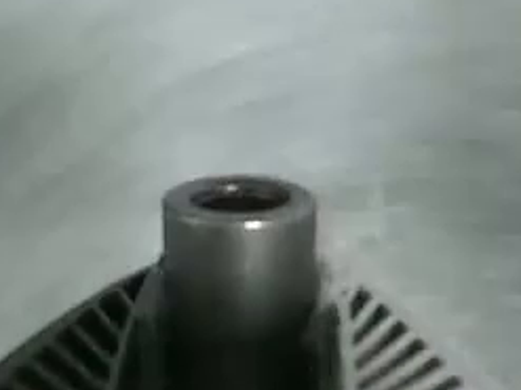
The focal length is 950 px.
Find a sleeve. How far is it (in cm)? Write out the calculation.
Pixel: (239, 361)
Endpoints: (158, 331), (316, 338)
Size in the image = √((316 − 158)² + (338 − 331)²) = 158 px
Real size ≈ 2.1 cm
Depth = focal length × real size / size in the image = 950 × 2.1 / 158 = 12.6 cm
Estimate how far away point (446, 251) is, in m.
0.261
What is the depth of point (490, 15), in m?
0.284
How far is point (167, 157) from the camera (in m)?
0.283
